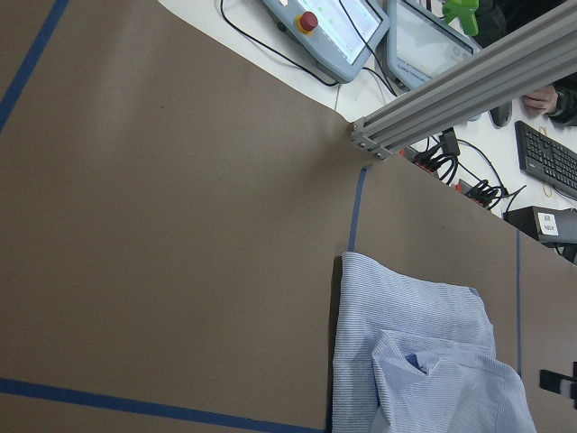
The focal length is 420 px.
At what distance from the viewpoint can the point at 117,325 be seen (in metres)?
0.37

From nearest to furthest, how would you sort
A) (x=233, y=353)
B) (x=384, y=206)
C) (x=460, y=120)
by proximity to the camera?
(x=233, y=353)
(x=460, y=120)
(x=384, y=206)

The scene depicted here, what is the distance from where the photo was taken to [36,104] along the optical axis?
0.41 m

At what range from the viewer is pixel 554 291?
66.0 cm

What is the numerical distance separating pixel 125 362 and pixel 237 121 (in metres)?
0.29

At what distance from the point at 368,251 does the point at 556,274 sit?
38.5cm

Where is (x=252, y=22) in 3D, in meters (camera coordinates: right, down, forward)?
(-0.059, -0.322, 0.685)

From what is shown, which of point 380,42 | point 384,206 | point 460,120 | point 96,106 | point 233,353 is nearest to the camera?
point 233,353

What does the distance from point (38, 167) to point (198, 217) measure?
156 mm

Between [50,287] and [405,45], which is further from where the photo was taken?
[405,45]

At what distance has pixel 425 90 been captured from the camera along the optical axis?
473mm

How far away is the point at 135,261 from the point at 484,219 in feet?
1.65

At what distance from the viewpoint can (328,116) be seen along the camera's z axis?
22.56 inches

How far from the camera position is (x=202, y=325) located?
0.40m

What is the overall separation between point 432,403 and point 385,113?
336 millimetres

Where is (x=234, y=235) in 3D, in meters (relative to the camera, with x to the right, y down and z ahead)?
(-0.058, 0.018, 0.449)

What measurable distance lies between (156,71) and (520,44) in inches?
14.64

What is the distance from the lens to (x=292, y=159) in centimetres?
51.7

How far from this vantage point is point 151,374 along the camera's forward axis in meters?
0.37

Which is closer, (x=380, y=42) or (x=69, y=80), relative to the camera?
(x=69, y=80)

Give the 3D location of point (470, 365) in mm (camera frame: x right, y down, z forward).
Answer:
(218, 176, 503)

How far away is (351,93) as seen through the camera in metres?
0.76
